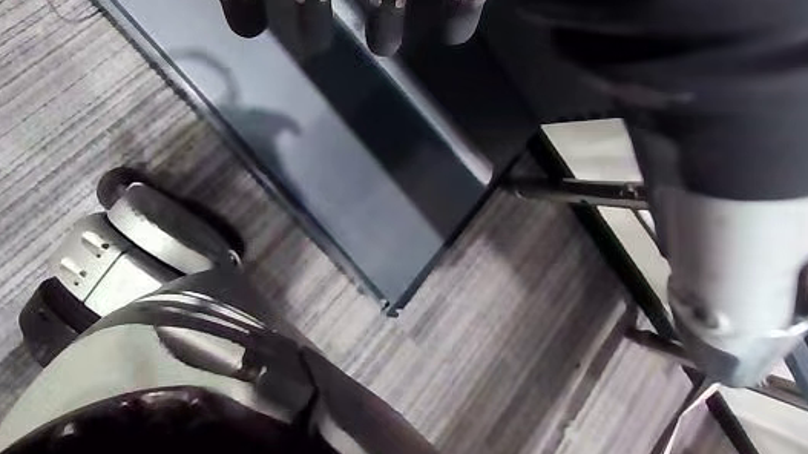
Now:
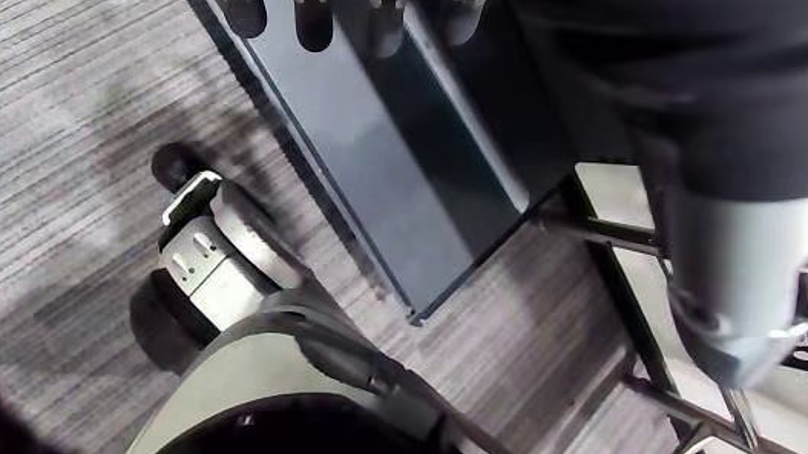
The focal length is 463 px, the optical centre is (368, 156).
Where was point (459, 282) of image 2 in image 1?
[432, 265]
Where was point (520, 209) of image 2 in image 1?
[484, 181]
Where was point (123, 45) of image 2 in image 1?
[46, 76]
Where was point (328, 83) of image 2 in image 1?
[261, 86]
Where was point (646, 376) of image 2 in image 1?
[650, 328]
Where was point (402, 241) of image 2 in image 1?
[364, 233]
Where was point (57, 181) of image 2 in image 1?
[0, 227]
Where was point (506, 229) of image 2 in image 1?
[473, 203]
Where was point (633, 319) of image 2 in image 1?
[628, 273]
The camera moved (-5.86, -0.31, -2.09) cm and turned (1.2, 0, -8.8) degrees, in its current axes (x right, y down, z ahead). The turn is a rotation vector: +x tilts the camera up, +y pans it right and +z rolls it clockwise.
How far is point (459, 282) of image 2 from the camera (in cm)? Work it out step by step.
In image 1: (432, 265)
Lens distortion: small
Without the rotation = (432, 265) rotated by (-1.2, 0, 8.8) degrees = (414, 284)
Shift in x = 414 - 459 = -45 px
Pixels from centre = 414 - 368 = 46 px
Depth = (focal length * move right - pixels from centre * move ahead) / shift = (463 * (-5.86) - 46 * (-2.09)) / (-45) = (-2713.18 - (-96.14)) / (-45) = -2617.04 / (-45) = 58.2 cm
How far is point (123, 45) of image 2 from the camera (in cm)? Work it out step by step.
In image 1: (46, 76)
Lens distortion: small
Without the rotation = (46, 76) rotated by (-1.2, 0, 8.8) degrees = (63, 38)
Shift in x = 63 - 123 = -60 px
Pixels from centre = 63 - 368 = -305 px
Depth = (focal length * move right - pixels from centre * move ahead) / shift = (463 * (-5.86) - (-305) * (-2.09)) / (-60) = (-2713.18 - 637.45) / (-60) = -3350.63 / (-60) = 55.8 cm
